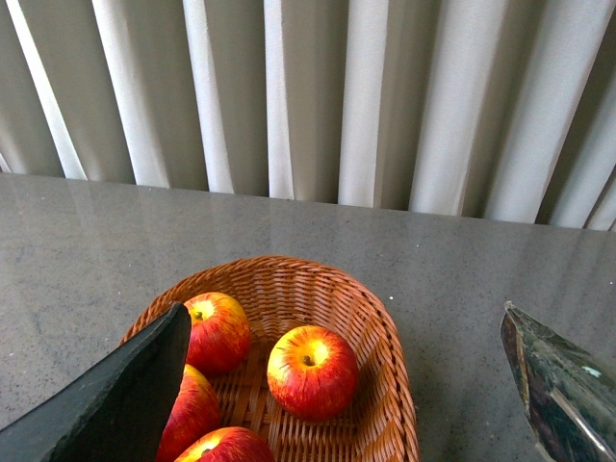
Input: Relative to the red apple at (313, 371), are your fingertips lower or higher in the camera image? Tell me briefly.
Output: In the camera image, the fingertips appear higher than the red apple at (313, 371).
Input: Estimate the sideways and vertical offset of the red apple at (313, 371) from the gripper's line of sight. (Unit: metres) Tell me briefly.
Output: Approximately 0.004 m left and 0.159 m down.
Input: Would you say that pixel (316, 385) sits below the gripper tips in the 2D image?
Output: Yes.
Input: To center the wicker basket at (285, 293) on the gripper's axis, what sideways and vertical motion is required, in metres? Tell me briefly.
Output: The gripper should go 0.032 m left and 0.195 m down.
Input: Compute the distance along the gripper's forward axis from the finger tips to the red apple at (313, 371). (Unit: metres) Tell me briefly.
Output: Looks like 0.118 m.
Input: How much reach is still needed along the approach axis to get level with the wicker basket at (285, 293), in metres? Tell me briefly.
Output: That'd be 0.255 m.
